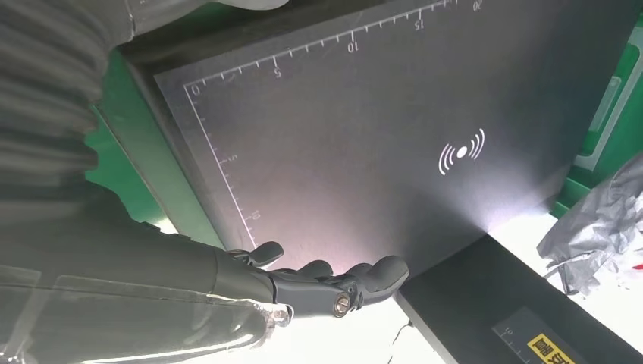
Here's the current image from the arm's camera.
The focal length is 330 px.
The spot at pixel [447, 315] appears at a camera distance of 36 cm.
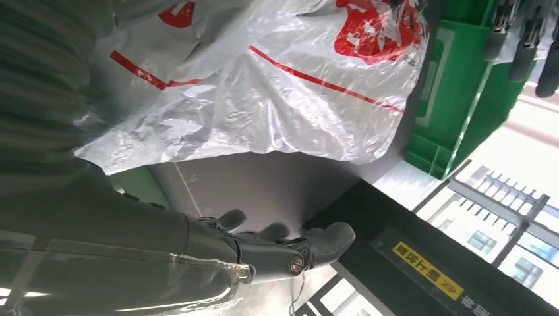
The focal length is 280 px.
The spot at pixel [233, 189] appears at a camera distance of 32 cm.
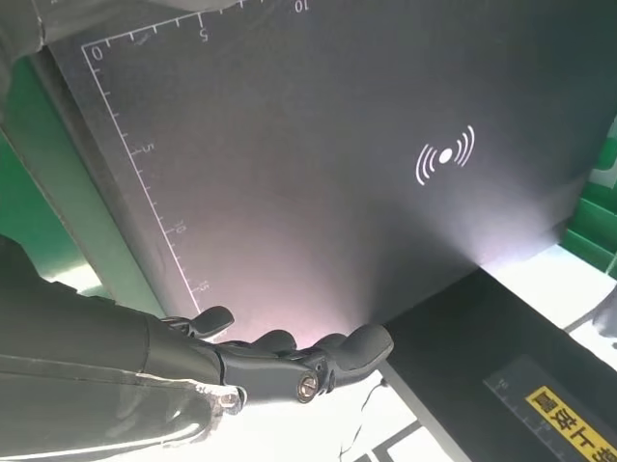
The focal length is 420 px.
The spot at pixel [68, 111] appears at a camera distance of 17 cm.
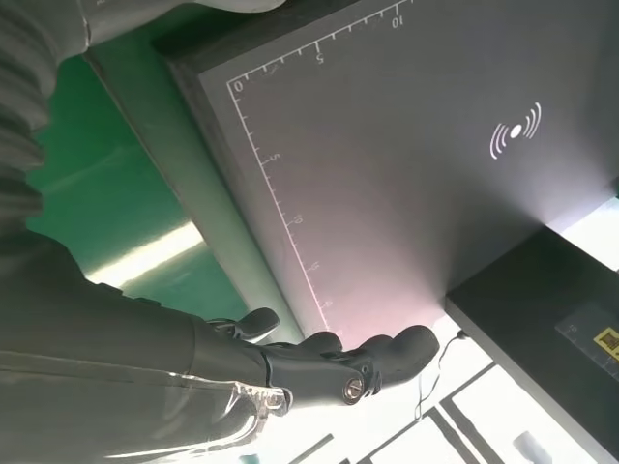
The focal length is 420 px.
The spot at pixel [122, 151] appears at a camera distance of 24 cm.
